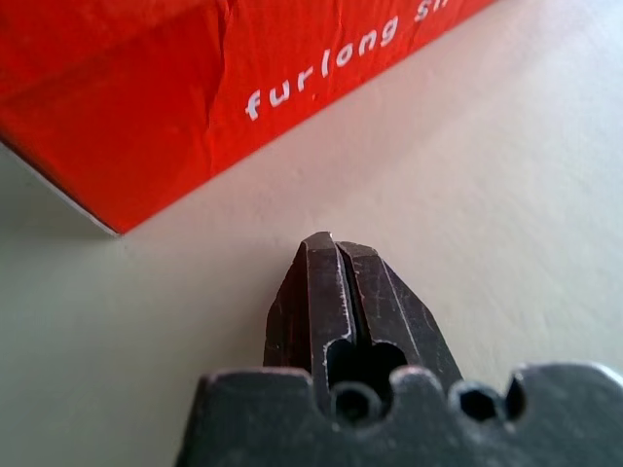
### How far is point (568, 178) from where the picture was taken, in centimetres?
around 13.2 centimetres

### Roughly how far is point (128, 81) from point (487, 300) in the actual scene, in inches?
around 4.2 inches

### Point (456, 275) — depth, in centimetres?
around 11.4 centimetres

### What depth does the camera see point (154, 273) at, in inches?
around 4.4 inches

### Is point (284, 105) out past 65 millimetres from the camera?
yes

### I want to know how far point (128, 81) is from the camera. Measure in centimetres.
around 7.4 centimetres

